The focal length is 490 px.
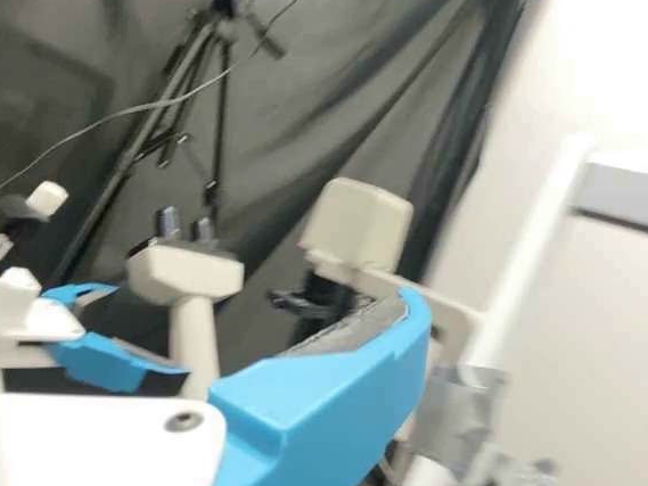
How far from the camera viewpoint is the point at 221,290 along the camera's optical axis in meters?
0.654

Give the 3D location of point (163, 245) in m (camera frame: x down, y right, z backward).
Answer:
(0.003, -0.194, -0.612)

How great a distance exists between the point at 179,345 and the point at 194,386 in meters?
0.056

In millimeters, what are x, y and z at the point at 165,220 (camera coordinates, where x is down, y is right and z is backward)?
(-30, -206, -660)

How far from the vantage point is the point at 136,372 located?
45.7 cm

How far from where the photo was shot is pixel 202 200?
41.97 inches

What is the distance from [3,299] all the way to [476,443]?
0.378 m

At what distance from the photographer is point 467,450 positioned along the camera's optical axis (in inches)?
13.15

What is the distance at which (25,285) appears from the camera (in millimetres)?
423

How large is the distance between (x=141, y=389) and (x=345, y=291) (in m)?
0.206

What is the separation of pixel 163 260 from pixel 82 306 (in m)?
0.105

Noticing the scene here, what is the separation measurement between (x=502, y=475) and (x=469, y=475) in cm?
5.6

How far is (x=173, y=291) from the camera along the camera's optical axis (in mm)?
606

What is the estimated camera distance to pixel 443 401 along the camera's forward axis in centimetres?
33.6

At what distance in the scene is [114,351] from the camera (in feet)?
1.501

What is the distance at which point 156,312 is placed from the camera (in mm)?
1100

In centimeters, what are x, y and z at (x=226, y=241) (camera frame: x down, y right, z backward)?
(-0.3, -22.4, -114.6)
